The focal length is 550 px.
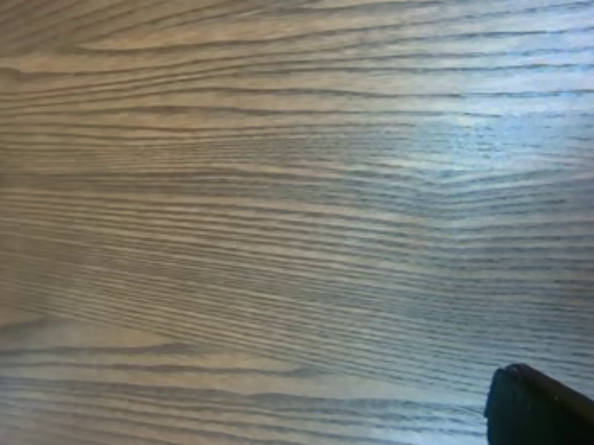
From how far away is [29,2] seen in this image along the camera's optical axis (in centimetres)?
30.5

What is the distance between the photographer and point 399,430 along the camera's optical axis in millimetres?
245

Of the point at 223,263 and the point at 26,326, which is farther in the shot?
the point at 26,326

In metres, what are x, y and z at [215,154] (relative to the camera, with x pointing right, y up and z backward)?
(-0.040, 0.034, -0.265)

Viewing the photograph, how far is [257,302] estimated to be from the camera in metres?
0.267

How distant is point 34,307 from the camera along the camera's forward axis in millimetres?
338

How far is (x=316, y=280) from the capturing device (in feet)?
0.826

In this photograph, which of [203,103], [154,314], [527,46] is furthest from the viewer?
[154,314]

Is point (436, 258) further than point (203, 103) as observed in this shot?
No

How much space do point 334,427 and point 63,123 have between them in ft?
0.723

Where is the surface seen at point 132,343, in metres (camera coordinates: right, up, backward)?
(-0.093, -0.068, -0.305)

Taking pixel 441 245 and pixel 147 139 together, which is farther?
pixel 147 139

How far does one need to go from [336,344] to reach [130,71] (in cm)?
17.3

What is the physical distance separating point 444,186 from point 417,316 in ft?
0.180

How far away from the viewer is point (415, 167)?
22.6cm

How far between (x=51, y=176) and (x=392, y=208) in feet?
0.674

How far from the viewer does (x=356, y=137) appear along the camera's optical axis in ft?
0.770

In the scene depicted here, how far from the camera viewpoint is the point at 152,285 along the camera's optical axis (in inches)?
11.56

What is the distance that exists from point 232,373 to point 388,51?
0.171 m

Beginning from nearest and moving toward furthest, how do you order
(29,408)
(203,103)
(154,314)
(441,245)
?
1. (441,245)
2. (203,103)
3. (154,314)
4. (29,408)

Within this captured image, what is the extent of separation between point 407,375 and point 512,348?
4.3cm

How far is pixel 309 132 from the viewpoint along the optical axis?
243 millimetres

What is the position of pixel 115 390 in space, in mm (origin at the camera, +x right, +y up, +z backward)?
(-107, -99, -316)
